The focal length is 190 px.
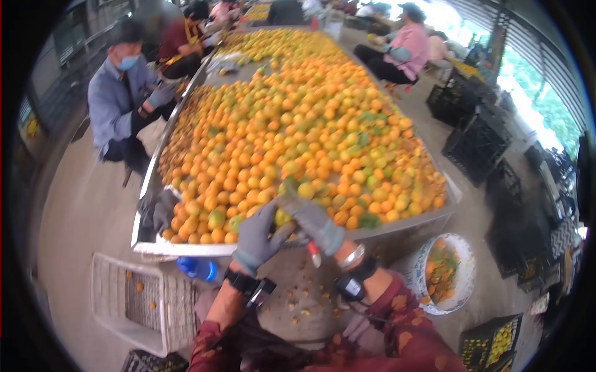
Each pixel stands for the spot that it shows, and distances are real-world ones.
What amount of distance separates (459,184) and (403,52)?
109.1cm

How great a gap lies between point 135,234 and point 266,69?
3.479 feet

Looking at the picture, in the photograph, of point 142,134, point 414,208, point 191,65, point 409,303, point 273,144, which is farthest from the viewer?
point 191,65

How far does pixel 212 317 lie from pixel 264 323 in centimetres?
51.8

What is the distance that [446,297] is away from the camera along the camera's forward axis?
48.8cm

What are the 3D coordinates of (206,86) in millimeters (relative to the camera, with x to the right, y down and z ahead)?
(-500, -488, 827)

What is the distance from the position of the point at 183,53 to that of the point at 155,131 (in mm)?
678

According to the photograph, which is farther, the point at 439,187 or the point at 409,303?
the point at 439,187

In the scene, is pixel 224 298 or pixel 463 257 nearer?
pixel 224 298

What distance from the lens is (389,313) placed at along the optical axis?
0.267 m

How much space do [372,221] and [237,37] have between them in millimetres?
1953

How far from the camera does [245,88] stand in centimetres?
80.8

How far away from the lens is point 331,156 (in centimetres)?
60.4

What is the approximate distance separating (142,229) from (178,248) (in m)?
0.161

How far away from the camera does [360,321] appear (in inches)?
13.56

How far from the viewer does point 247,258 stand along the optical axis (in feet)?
1.000

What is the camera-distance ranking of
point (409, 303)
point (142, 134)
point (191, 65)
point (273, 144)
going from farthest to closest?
point (191, 65)
point (142, 134)
point (273, 144)
point (409, 303)

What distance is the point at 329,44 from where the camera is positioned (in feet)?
4.432

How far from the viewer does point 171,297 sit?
1.613ft

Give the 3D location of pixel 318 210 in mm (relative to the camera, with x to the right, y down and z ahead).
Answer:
(31, 57, 343)

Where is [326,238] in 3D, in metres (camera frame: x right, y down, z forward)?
(0.042, 0.099, 0.309)

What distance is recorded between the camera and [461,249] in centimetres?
53.3

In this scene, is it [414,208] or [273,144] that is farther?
[273,144]
